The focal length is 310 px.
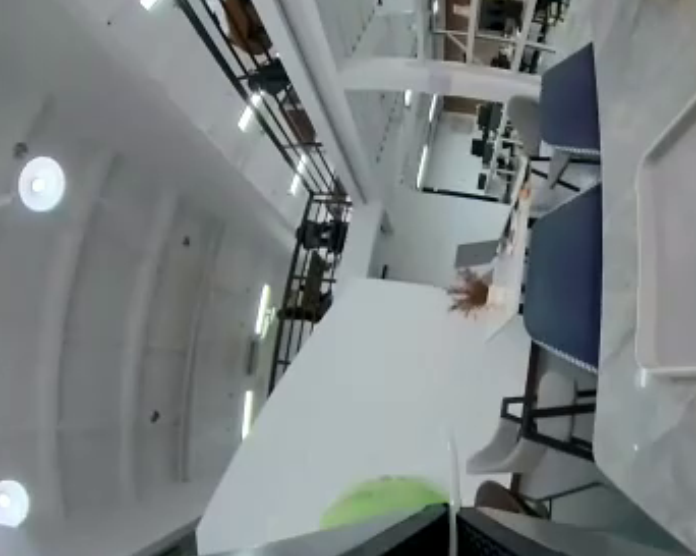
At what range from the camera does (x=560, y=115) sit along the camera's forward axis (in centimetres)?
59.9

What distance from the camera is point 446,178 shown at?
201.06 inches

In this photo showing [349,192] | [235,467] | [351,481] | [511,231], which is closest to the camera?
[511,231]

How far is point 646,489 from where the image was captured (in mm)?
159

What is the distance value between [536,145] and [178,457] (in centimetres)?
620.4

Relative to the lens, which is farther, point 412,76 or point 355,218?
point 355,218

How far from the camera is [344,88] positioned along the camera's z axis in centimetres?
312.8

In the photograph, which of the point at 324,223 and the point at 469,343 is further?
the point at 324,223

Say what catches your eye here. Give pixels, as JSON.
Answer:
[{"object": "dish", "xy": [452, 491]}, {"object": "vegetable", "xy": [381, 499]}]

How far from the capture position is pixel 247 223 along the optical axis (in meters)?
5.769

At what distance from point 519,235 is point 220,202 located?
5.129m

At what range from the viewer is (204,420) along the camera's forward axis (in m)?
5.066

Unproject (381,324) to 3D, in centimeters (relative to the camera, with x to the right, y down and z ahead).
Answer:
(30.5, 43.5, 289.8)

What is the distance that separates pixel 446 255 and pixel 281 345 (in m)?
2.943

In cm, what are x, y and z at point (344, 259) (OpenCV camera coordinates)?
(-5.0, -27.5, 482.0)

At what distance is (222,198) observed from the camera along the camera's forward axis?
5.257 metres

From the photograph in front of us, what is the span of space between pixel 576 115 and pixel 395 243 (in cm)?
470.3

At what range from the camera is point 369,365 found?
276.0cm
